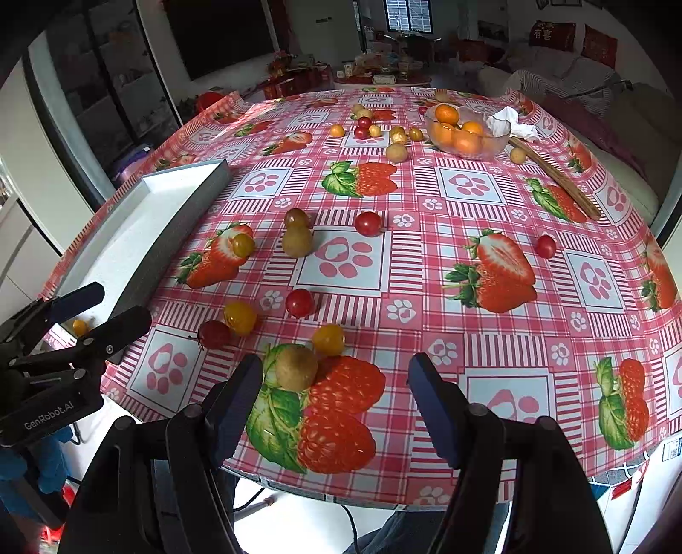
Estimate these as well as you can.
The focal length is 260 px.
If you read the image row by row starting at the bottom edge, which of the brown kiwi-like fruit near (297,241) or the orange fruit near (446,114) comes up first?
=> the brown kiwi-like fruit
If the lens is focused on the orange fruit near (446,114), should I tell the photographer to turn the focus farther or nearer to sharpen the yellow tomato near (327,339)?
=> nearer
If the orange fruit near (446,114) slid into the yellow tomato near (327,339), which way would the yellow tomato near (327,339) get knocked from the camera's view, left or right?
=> left
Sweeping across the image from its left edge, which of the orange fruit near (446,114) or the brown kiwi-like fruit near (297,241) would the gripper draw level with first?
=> the brown kiwi-like fruit
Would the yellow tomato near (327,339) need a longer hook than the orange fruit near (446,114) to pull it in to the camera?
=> no
